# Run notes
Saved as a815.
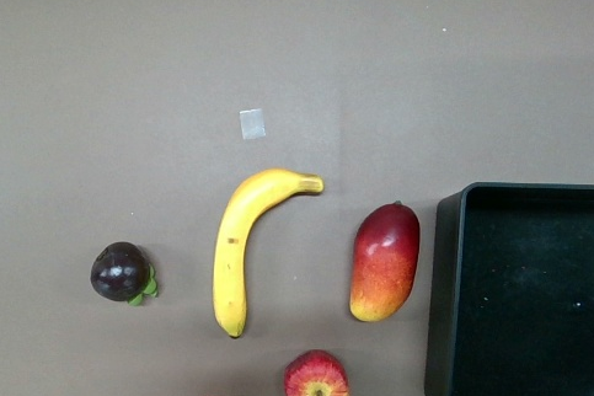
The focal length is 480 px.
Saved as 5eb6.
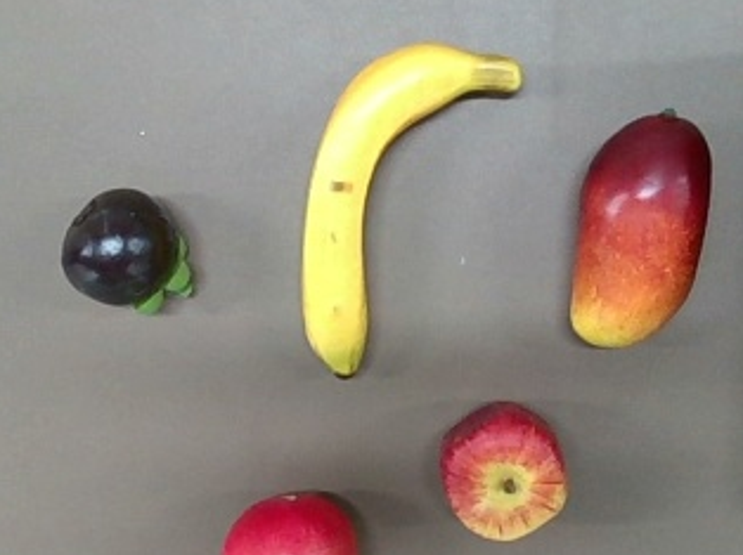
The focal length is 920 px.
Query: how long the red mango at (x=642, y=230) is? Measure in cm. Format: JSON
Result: {"answer_cm": 11.5}
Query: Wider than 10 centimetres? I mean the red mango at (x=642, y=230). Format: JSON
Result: {"answer": false}
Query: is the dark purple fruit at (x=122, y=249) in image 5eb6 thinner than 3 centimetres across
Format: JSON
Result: {"answer": false}
